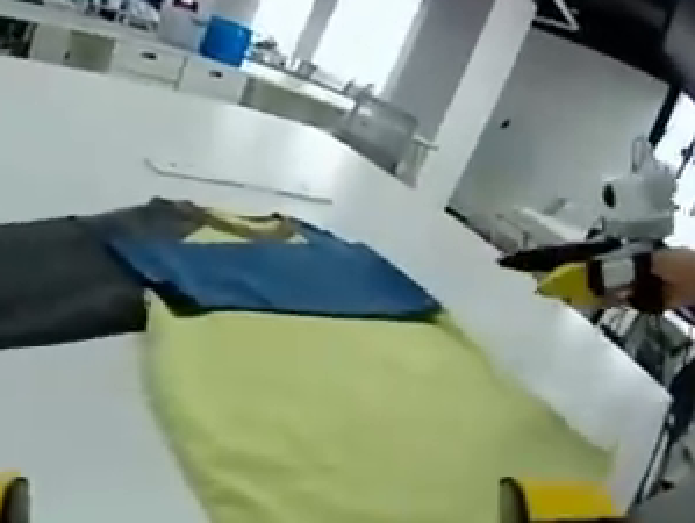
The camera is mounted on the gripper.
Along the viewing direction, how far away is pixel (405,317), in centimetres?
47.2 cm.
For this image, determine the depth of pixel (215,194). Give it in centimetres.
55.4 cm.
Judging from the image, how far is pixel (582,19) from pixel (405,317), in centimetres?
553.3 cm.
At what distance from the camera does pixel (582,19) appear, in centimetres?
451.6 cm.
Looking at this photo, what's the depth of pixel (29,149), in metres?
0.431 m.
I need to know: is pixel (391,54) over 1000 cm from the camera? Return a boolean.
False
